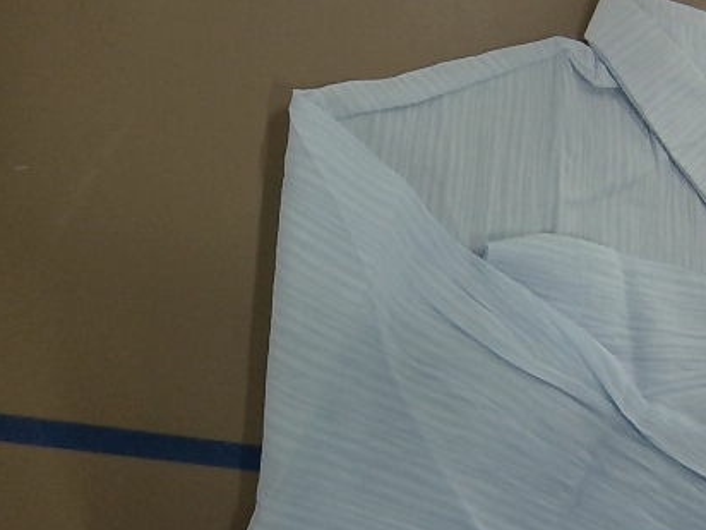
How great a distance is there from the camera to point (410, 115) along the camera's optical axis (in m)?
0.373

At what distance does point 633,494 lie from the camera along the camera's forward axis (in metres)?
0.362

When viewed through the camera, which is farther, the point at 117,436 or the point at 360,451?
the point at 360,451

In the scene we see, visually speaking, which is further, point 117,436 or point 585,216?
point 585,216

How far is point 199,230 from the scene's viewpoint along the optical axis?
336 millimetres

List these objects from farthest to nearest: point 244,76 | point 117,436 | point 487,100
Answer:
point 487,100, point 244,76, point 117,436

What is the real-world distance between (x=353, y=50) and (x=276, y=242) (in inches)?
3.97

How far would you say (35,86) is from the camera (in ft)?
1.076

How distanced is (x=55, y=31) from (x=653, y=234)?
29.6cm

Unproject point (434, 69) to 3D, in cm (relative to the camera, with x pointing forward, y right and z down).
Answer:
(38.1, 3.9, -9.4)

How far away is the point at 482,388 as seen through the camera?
0.356 metres

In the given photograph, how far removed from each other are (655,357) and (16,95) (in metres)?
0.311

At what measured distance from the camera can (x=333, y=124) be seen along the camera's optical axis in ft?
1.175

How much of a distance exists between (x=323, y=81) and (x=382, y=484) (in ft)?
0.591

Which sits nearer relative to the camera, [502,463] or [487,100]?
[502,463]

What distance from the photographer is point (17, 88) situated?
326mm

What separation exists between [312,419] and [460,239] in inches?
4.23

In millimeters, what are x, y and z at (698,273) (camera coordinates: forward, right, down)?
(404, 178, 4)

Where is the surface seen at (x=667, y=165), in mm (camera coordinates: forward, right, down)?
(410, 164, -52)

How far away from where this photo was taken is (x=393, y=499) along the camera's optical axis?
33.2 cm

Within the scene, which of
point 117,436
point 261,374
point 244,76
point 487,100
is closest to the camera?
point 117,436

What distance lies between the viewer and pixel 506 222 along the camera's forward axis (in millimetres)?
378

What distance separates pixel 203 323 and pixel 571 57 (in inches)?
8.96
